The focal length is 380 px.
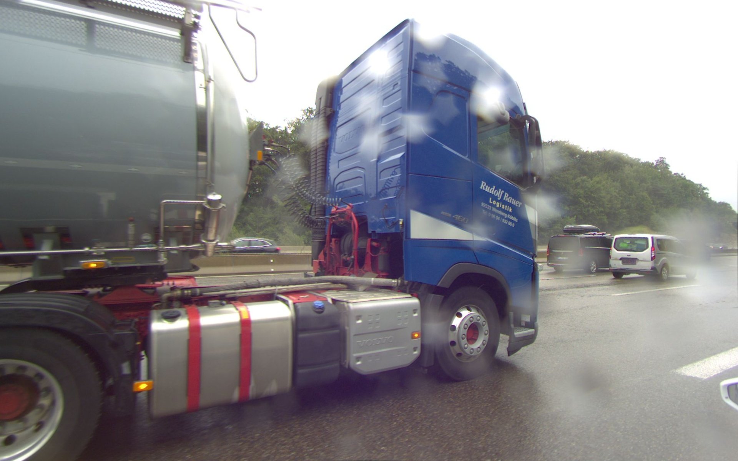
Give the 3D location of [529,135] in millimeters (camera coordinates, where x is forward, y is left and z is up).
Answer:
(4180, -1736, 1038)

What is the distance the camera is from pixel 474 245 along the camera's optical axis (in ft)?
13.2

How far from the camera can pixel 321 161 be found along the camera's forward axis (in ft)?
15.4

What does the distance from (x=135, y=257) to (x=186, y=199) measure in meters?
0.56

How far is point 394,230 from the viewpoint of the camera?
3512mm

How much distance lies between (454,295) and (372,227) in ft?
3.77

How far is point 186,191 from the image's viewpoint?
2.90 metres

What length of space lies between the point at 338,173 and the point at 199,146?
1.68 m

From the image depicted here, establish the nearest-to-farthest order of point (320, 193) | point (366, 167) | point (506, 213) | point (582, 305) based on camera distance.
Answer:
point (366, 167)
point (506, 213)
point (320, 193)
point (582, 305)

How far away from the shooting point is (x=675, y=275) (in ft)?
51.2

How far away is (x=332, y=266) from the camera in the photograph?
437 centimetres

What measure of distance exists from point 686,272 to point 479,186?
55.9ft

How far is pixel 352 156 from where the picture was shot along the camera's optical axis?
3.93 metres

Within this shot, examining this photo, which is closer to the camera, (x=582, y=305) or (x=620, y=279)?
(x=582, y=305)

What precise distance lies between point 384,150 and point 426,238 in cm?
91

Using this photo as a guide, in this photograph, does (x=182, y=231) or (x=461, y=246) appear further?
(x=461, y=246)

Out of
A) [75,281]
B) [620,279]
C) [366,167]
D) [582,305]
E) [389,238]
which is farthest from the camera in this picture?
[620,279]

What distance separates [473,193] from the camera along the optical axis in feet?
13.1

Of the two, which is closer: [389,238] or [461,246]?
[389,238]

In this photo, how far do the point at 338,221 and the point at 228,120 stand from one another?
1.49 metres

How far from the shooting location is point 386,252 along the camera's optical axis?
3.50m

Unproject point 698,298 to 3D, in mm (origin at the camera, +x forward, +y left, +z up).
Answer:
(9478, -8197, -1571)

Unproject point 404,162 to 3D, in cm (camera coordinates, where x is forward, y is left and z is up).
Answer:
(357, -31, 64)
